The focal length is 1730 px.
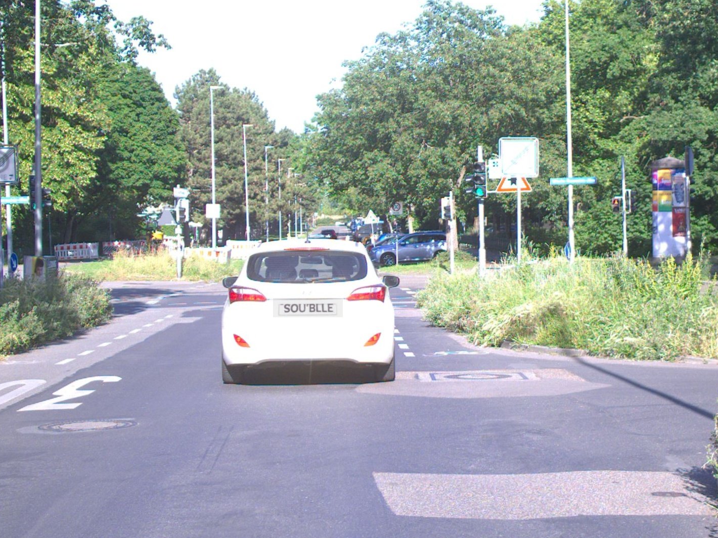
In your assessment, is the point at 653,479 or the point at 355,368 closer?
the point at 653,479

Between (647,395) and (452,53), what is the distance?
5702 cm

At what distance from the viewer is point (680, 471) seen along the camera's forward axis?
1101cm

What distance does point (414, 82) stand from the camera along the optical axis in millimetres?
72220

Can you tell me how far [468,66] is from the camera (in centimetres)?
7579

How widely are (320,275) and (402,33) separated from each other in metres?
59.8

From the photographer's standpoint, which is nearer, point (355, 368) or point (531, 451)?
point (531, 451)

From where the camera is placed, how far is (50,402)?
1646cm

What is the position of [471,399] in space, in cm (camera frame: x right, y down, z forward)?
(106, 121, 1621)

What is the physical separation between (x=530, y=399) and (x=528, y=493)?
6.14m

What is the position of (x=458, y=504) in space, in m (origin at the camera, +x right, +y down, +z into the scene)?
(0.55, 1.29, 9.54)

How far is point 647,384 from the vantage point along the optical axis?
57.1ft

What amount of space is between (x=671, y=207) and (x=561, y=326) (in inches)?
1905

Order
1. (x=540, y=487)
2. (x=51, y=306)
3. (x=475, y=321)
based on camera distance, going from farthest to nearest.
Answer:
(x=475, y=321), (x=51, y=306), (x=540, y=487)

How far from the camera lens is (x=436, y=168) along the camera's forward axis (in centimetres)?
7158

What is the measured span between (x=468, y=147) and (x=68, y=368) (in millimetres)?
50457

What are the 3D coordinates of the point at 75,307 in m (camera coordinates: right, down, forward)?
(-4.67, 0.64, 28.59)

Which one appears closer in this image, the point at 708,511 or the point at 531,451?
the point at 708,511

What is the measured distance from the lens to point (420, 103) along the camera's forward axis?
75863mm

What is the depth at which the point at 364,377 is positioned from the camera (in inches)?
737

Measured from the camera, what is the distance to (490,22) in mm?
76086

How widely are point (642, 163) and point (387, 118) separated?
12.4 meters

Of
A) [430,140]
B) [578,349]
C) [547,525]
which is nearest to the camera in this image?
[547,525]
